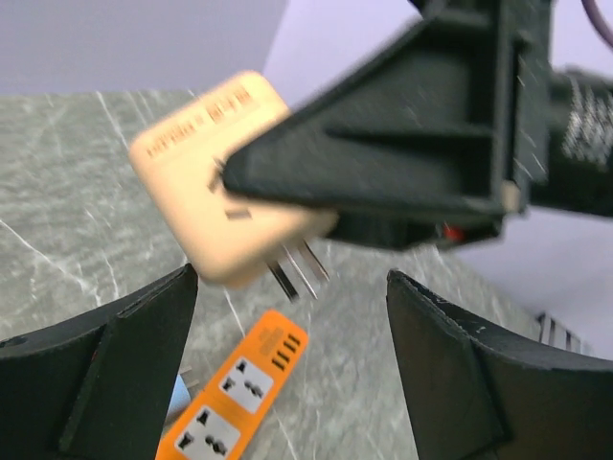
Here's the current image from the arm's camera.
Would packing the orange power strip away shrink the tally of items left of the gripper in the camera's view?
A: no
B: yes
B

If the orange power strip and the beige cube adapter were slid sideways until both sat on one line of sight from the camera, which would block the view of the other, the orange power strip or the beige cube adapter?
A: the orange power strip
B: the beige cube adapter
B

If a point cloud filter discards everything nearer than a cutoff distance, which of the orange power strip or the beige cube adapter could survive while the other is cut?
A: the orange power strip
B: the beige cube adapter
A

